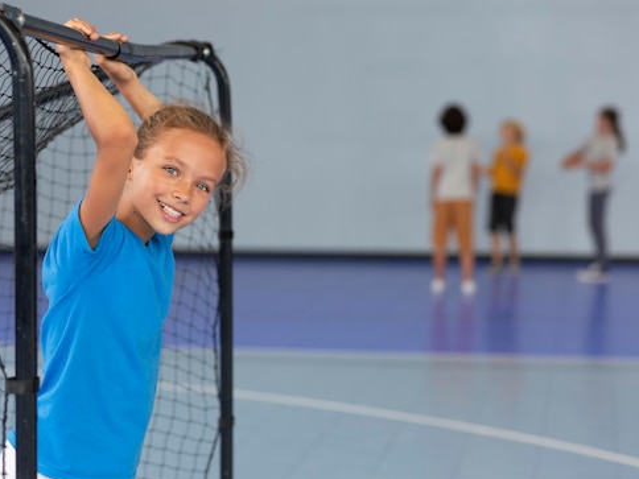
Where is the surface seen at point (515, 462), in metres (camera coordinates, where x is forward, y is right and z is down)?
(6.32, 1.01, 1.15)

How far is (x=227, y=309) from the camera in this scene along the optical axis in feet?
15.1

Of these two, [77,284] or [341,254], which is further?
[341,254]

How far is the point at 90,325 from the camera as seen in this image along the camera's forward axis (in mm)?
2921

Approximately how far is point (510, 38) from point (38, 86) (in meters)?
11.7

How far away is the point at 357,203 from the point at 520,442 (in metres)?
8.76

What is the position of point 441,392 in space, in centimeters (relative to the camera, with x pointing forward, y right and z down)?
(788, 79, 99)

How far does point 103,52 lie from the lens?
128 inches

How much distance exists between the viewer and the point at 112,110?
8.90 feet

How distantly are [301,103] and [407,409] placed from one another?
27.3 feet

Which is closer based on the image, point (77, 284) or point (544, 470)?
point (77, 284)

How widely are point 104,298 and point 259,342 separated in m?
6.85

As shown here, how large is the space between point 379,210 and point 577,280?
9.12 feet

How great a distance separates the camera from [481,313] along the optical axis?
11.2 m

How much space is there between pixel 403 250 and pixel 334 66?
2.45 m

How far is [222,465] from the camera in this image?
15.1ft

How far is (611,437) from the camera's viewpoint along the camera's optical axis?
22.4 feet

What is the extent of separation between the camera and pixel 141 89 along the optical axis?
351cm

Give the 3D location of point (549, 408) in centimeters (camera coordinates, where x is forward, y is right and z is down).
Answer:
(749, 141, 104)

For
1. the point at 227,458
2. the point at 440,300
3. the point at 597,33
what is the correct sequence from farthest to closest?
the point at 597,33 → the point at 440,300 → the point at 227,458

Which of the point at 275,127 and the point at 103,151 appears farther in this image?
the point at 275,127

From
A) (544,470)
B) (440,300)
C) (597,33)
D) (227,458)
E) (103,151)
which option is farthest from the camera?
(597,33)

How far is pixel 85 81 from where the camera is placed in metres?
2.78
